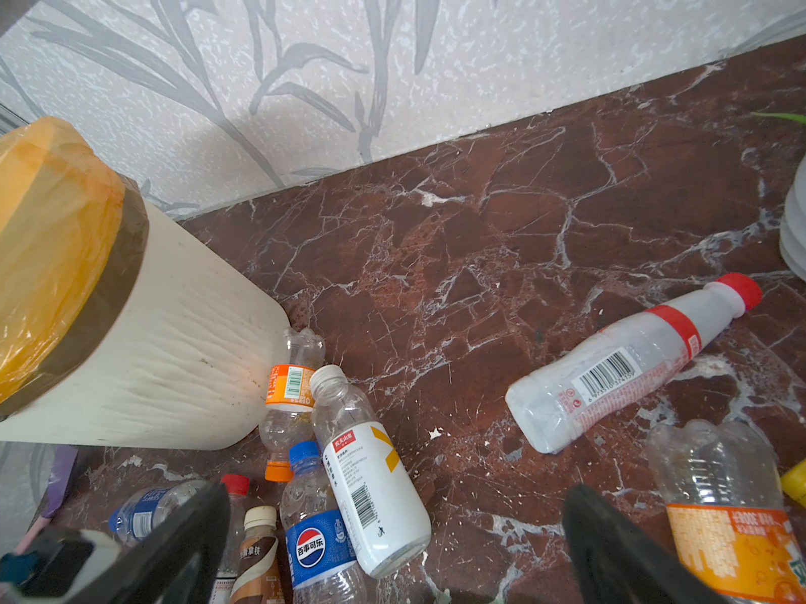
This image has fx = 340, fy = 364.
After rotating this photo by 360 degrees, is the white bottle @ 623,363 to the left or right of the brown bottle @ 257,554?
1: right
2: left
1: right
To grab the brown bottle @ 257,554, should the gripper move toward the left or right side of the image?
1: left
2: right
1: left
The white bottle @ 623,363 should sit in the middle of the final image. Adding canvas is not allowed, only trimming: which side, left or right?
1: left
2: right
1: left
